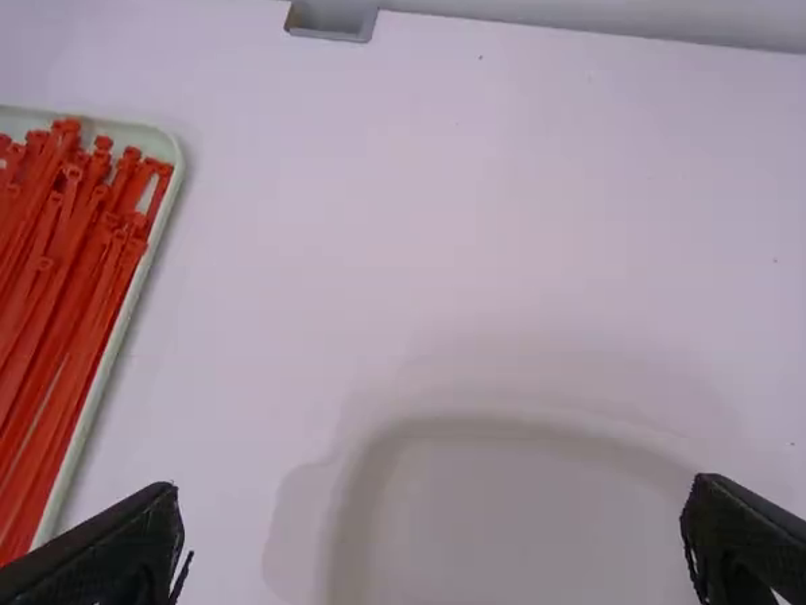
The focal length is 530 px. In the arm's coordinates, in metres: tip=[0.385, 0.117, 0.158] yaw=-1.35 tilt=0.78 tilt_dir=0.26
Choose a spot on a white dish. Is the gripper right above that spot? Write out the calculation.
White dish: at (519, 518)
Spot straight below the gripper: (452, 498)
Offset right in the image ≈ 0.035 m
Offset up in the image ≈ -0.010 m
Image right, in the arm's axes = (cos(yaw), sin(yaw)) = (cos(-1.35), sin(-1.35)) = (0.219, -0.976)
Image up, in the arm's axes = (-sin(yaw), cos(yaw)) = (0.976, 0.219)
Move = offset right · image right + offset up · image up = 0.035 · (0.219, -0.976) + (-0.010) · (0.976, 0.219) = (-0.002, -0.036) m
Goal = tip + move = (0.385, 0.117) + (-0.002, -0.036) = (0.383, 0.081) m
Distance to move = √((-0.002)² + (-0.036)²) = 0.036 m
Lined up (within 0.02 m)? 0.036 ≥ 0.02, so no
